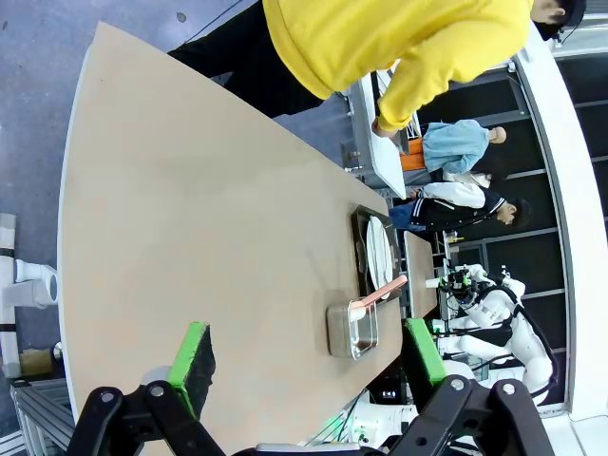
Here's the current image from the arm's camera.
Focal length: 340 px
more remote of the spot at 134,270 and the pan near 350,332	pan near 350,332
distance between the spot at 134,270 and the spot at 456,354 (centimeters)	224.7
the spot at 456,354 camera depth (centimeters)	206.1
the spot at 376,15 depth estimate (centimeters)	72.3
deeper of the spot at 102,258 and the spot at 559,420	spot at 559,420
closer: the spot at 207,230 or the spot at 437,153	spot at 207,230
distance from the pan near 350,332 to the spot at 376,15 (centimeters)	74.1
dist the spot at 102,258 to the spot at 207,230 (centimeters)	16.1
